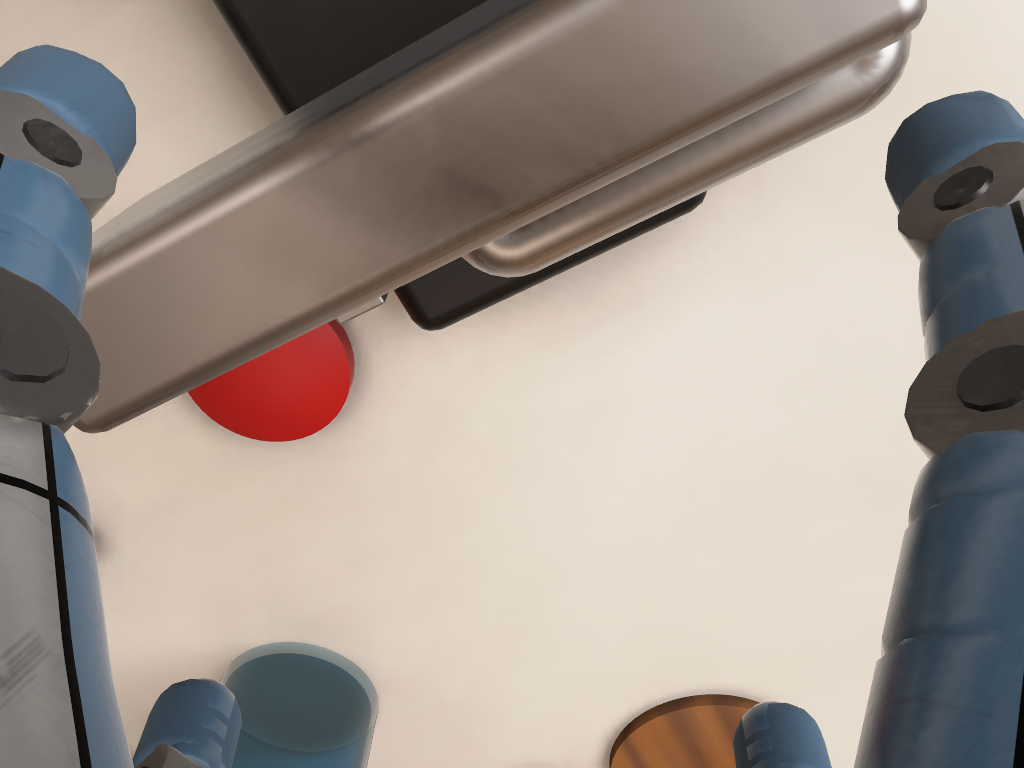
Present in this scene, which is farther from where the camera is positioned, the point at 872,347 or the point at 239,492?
the point at 239,492

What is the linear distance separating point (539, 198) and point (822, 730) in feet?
1.136

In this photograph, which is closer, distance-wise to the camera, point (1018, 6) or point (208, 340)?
point (208, 340)

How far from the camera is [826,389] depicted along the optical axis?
0.983 feet

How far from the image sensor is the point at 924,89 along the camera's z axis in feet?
0.820

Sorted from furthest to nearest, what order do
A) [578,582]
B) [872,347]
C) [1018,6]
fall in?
[578,582]
[872,347]
[1018,6]

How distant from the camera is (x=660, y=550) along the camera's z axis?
0.336m

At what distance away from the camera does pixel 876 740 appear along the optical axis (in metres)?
0.050

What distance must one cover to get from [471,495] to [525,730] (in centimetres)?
13.6

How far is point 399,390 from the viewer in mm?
303

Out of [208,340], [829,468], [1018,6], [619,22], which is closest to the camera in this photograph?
[619,22]

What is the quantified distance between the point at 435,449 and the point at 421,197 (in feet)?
0.634

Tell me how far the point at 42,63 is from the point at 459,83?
0.179 feet

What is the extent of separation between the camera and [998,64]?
246mm

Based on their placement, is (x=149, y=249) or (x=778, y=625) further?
(x=778, y=625)

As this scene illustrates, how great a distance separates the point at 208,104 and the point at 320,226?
0.495 feet

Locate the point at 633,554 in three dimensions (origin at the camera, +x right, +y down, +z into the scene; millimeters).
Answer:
(49, 69, 338)

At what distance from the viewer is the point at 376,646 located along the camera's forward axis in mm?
365

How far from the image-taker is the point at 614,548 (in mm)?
336

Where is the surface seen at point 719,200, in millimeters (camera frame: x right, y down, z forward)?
(66, -59, 267)

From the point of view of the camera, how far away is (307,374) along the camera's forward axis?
0.285 metres

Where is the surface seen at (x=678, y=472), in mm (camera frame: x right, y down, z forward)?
(63, 34, 318)

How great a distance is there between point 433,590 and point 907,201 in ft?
0.957
